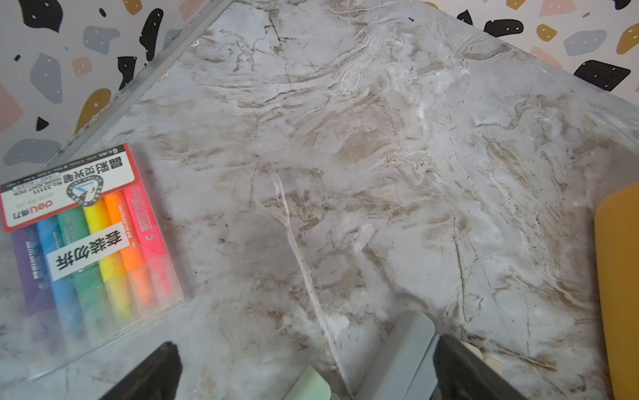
Distance of the surface at (198, 239) from the lens?
A: 14.8 inches
B: 8.0 inches
C: 50.6 inches
D: 27.3 inches
Answer:
B
For this image, determine the depth of the surface at (67, 393).
A: 2.7 inches
B: 5.9 inches
C: 1.3 inches
D: 12.8 inches
Answer:
B
How far off is the surface at (445, 283) from the surface at (198, 239)?
A: 8.4 inches
B: 15.7 inches
Answer:
A
